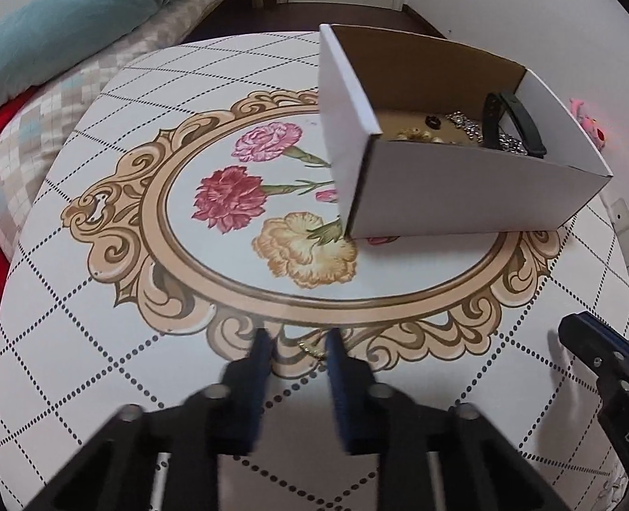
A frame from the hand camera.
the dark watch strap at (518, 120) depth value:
5.3 inches
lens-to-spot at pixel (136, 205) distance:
6.0 inches
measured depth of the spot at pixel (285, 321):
5.0 inches
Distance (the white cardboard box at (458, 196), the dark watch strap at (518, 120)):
3.5 inches
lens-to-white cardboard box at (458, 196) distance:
4.6 inches
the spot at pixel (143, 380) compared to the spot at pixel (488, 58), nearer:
the spot at pixel (143, 380)
